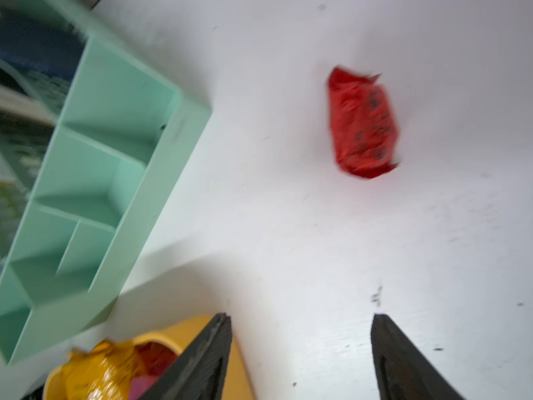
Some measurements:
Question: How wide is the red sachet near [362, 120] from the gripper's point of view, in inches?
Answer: It measures about 1.9 in.

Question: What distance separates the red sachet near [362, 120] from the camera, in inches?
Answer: Roughly 6.5 in from the viewpoint.

